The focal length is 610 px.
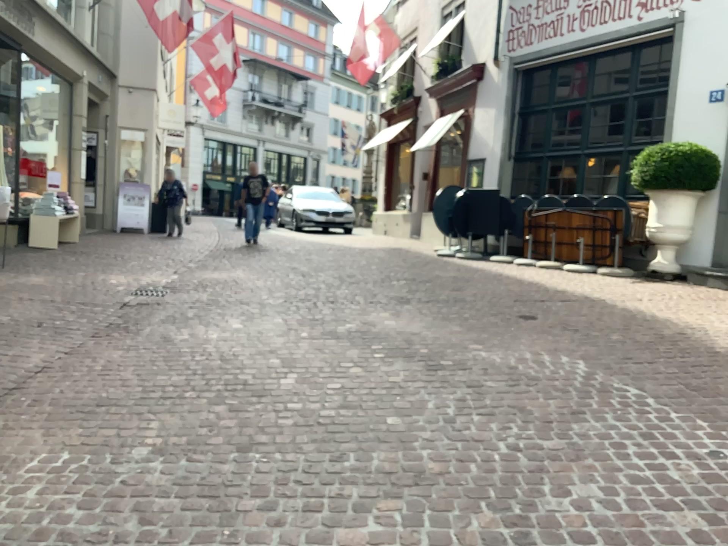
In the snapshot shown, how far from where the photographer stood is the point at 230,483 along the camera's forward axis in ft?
8.42

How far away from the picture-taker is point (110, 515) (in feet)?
7.68

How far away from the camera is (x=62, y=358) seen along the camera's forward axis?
4250 mm

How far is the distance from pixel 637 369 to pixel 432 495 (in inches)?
87.4

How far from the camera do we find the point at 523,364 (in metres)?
4.17

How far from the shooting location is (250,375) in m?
3.91

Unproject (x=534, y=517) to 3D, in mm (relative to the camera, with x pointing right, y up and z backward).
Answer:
(669, -925, -2318)

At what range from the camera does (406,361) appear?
4.22m

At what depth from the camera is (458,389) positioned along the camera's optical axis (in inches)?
144

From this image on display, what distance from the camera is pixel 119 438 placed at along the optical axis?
3010 millimetres

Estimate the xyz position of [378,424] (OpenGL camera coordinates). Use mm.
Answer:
(104, -780, -3172)

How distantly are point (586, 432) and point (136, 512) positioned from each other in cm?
211

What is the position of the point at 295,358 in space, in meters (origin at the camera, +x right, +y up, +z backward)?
(-0.43, -0.59, -4.26)

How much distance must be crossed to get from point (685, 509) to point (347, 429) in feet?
4.98

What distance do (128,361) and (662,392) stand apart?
342cm

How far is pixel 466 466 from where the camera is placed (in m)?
2.72

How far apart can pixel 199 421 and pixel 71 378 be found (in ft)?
3.87
